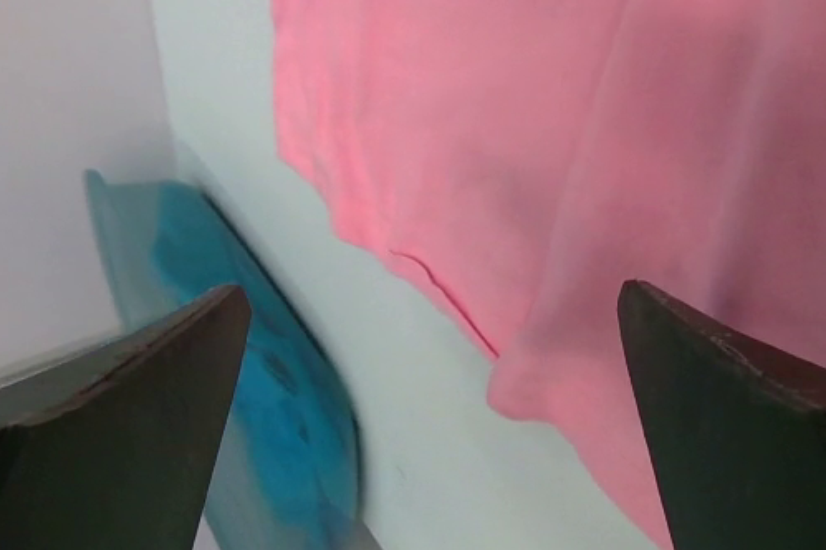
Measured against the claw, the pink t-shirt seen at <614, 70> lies right.
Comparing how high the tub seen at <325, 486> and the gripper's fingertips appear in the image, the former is lower.
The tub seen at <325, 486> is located 301 mm from the end effector's fingertips.
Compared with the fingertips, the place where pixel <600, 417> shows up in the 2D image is lower.
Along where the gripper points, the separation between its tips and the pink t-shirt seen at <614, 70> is 52 mm.
